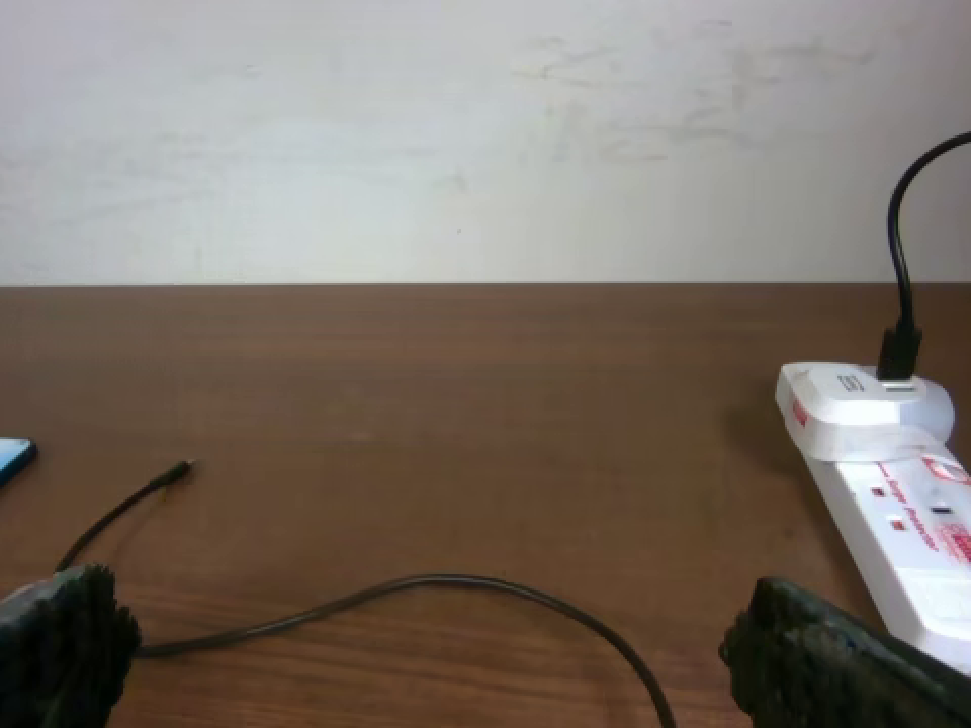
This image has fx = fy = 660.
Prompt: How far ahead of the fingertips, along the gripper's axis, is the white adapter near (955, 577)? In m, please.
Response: Roughly 0.137 m ahead of the tips.

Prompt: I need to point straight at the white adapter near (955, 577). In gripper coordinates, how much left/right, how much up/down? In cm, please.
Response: It's 21.4 cm to the right and 12.1 cm down in the gripper's frame.

